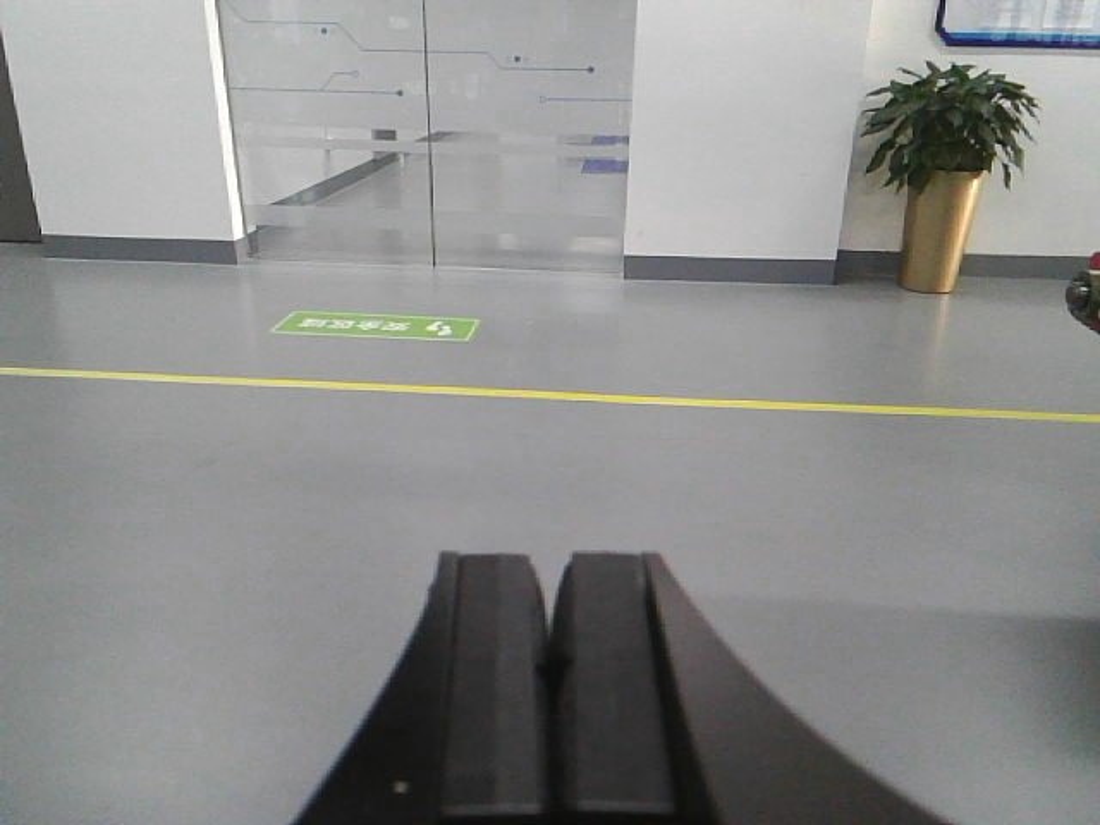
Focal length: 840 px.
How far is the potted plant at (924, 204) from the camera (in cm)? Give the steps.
Physical size ≈ 90.7 cm
Edge pixels: (902, 285), (963, 66)
Size in the image = √((963 − 902)² + (285 − 66)²) = 227 px
Distance from the camera = focal length × physical size / size in the image = 840 × 90.7 / 227 = 335.6 cm
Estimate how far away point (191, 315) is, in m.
3.290
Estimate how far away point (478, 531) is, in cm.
184.9
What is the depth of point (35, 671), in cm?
144.0
